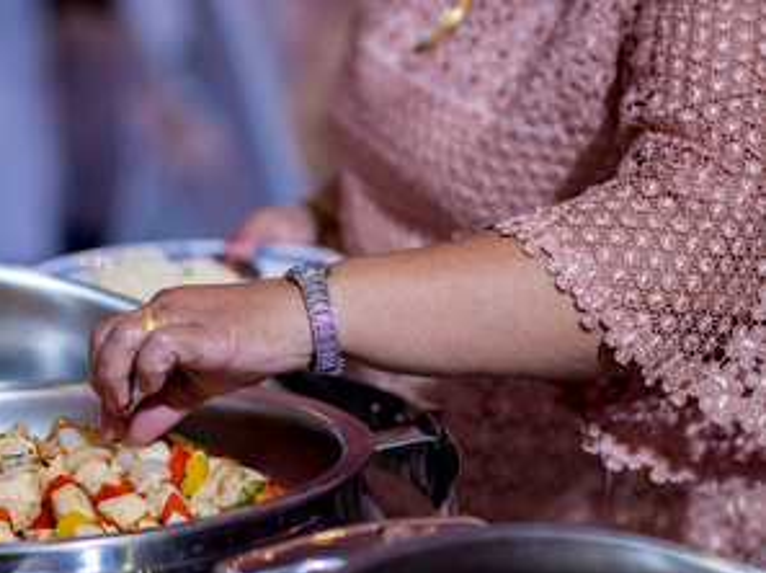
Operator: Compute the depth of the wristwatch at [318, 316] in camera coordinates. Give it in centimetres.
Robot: 100.9
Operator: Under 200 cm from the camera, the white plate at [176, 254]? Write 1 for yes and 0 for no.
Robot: 1
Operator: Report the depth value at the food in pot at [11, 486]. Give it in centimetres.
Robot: 101.6
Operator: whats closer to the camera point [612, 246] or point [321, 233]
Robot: point [612, 246]
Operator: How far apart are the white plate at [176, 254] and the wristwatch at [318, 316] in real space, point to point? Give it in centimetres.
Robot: 44.0
